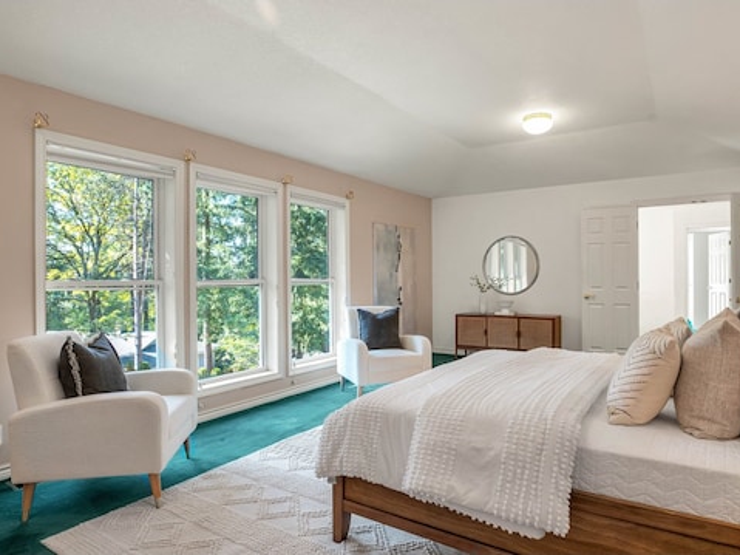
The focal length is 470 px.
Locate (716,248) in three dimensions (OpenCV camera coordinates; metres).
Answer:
(5.46, -0.46, 7.00)

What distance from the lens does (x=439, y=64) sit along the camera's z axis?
3217 millimetres

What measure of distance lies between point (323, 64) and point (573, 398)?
2.76m

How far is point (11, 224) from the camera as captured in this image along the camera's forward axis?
9.58ft

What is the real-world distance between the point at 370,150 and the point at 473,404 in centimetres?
359

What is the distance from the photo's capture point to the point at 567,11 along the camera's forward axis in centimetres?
251

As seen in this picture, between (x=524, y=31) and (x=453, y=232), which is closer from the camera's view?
(x=524, y=31)

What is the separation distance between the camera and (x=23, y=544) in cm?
214

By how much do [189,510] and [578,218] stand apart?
5321mm

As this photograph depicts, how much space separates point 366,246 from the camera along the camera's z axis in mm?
5631

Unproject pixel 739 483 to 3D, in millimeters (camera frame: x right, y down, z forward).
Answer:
(1040, 579, 1244)

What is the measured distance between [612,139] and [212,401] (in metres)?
4.65

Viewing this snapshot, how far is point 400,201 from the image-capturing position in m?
6.26

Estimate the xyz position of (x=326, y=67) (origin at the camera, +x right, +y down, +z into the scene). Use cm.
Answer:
(-30, -150, 340)

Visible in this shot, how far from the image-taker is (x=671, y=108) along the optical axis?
385 centimetres

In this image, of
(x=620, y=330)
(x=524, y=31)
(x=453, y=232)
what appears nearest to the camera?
(x=524, y=31)

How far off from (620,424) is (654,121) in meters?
3.87

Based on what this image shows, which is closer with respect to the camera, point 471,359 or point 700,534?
point 700,534

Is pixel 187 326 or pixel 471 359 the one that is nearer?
pixel 471 359

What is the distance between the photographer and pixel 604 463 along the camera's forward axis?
4.77 feet

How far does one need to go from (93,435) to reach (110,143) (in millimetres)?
1971

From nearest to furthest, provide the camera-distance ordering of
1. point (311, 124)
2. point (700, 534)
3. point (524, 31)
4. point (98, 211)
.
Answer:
point (700, 534)
point (524, 31)
point (98, 211)
point (311, 124)

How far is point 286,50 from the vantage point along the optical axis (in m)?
3.16
